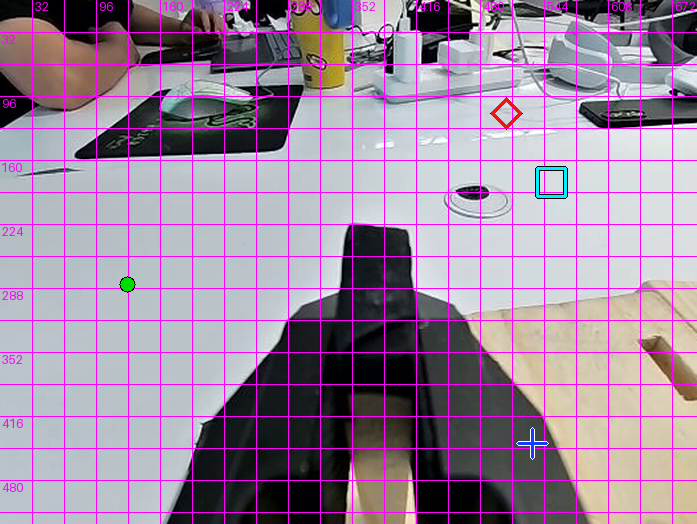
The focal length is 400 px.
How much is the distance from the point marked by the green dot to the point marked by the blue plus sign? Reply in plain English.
Straight-line distance, the point marked by the green dot to the point marked by the blue plus sign: 29.9 centimeters.
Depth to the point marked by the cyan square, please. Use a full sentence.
The point marked by the cyan square sits 36.8 centimeters from the camera.
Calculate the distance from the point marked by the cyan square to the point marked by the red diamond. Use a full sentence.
The segment joining the point marked by the cyan square and the point marked by the red diamond has a length of 20.7 centimeters.
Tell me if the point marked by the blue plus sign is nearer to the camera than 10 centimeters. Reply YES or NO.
YES.
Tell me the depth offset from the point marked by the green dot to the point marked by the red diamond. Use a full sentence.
Subtracting the depth of the point marked by the green dot from that of the point marked by the red diamond gives 24.0 centimeters.
